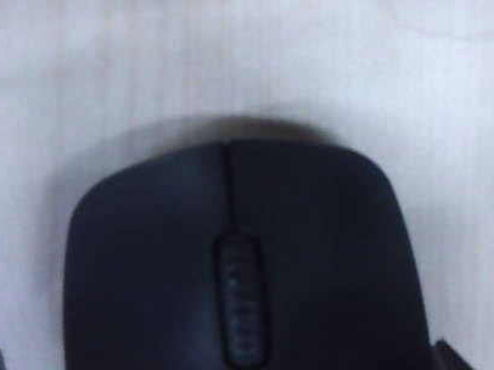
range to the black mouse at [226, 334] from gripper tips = 0.011 meters
